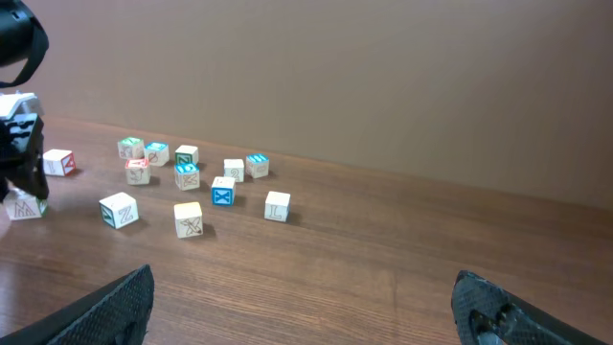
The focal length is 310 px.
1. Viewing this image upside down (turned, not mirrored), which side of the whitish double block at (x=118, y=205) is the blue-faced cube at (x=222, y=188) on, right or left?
left
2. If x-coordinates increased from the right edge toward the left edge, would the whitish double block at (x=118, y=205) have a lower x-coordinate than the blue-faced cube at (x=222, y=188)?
no
